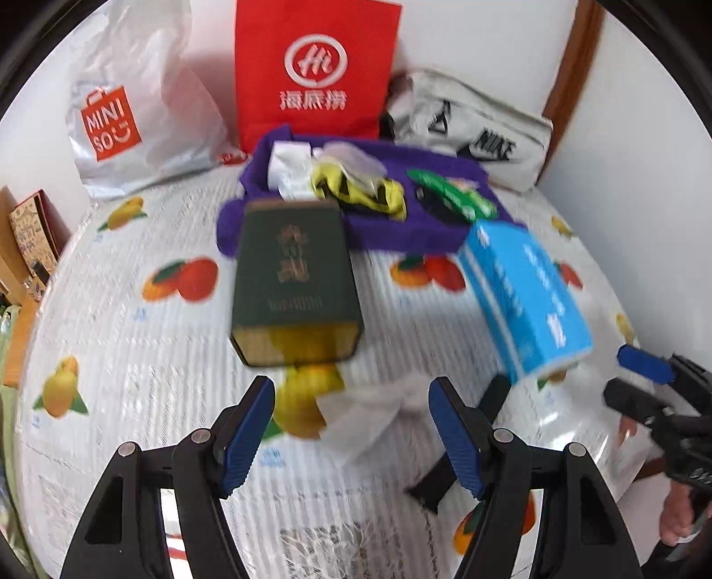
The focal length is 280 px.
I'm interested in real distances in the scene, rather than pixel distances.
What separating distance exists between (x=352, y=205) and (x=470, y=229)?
125mm

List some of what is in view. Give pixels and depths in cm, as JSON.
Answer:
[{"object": "crumpled white tissue", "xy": [370, 412], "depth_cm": 18.1}, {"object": "dark green box", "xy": [296, 278], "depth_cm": 16.4}]

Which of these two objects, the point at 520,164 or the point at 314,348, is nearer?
the point at 314,348

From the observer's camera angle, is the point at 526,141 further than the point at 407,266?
Yes

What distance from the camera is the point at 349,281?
17.2 centimetres

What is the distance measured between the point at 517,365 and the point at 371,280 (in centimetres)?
15.4

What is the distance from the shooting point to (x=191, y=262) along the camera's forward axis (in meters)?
0.236

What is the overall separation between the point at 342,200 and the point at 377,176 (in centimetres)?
8.2

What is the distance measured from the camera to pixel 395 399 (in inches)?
7.47

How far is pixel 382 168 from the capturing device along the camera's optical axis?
1.103 ft

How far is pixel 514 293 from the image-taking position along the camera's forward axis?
0.207m

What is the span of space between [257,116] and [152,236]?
23.3 cm

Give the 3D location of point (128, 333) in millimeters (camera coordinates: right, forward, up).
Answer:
(-200, 179, -35)

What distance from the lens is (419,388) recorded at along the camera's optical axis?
0.649ft

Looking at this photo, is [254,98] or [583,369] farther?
[254,98]

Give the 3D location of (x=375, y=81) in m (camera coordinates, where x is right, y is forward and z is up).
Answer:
(0.030, 0.327, 0.315)

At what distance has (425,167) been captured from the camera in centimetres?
40.5

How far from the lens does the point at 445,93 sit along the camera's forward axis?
347mm
